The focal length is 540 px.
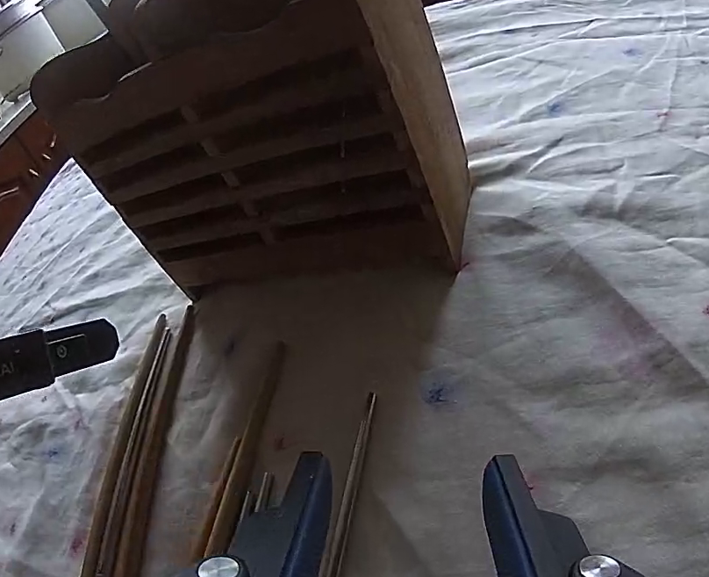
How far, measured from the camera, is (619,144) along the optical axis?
222 millimetres

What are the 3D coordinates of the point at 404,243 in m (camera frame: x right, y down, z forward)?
(0.019, -0.017, 0.207)

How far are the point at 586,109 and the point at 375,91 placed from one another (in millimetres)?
147

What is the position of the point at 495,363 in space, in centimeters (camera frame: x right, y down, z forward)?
(4.6, 2.4, 17.1)

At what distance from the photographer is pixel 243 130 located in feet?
0.603

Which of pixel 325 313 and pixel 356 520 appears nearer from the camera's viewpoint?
pixel 356 520

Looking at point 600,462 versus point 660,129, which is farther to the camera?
point 660,129

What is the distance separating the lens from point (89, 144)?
0.202 metres

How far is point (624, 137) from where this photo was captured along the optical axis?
0.224 m

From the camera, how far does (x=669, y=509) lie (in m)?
0.115

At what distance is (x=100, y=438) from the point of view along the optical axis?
22.2 centimetres

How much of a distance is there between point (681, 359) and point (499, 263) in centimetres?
7.9

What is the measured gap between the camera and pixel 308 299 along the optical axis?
229 mm

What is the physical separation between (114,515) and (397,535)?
0.118 m

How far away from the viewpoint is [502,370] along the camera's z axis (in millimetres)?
168

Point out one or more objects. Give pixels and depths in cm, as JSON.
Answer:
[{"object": "rack", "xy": [287, 121], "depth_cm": 17.7}]

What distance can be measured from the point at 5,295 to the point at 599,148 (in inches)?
18.03

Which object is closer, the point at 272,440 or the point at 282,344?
the point at 272,440
